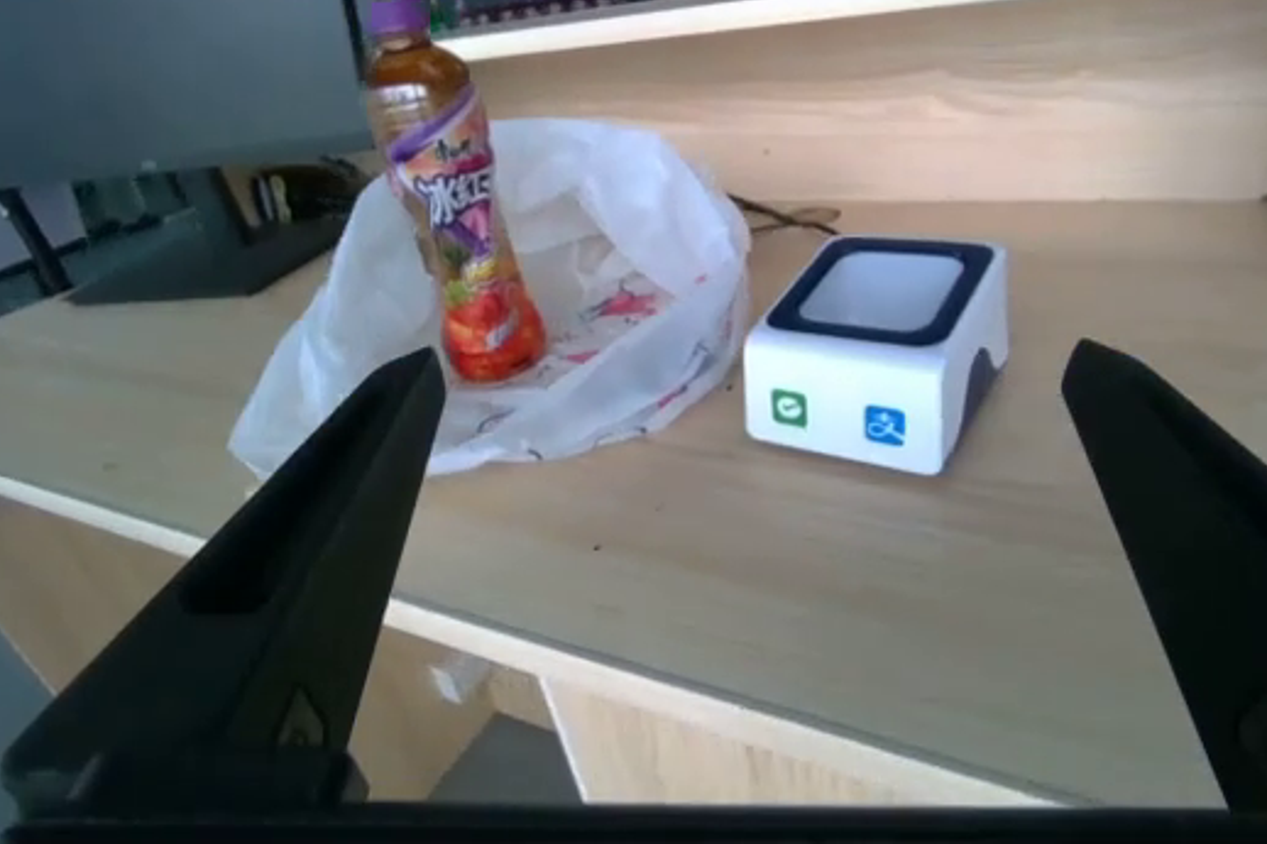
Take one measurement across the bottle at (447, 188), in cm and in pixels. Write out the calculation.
True span ≈ 5.2 cm
Edge pixels: (404, 203), (492, 174)
Span in the image = sqrt((492 - 404)^2 + (203 - 174)^2) = 93 px
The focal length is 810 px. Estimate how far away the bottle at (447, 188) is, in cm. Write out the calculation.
Distance from the camera = focal length * true span / span in the image = 810 * 5.2 / 93 = 45.3 cm
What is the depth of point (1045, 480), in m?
0.350
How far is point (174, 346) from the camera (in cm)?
66.6
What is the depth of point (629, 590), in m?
0.336
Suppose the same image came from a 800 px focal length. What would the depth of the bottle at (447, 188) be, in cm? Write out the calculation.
Distance from the camera = focal length * true span / span in the image = 800 * 5.2 / 93 = 44.7 cm
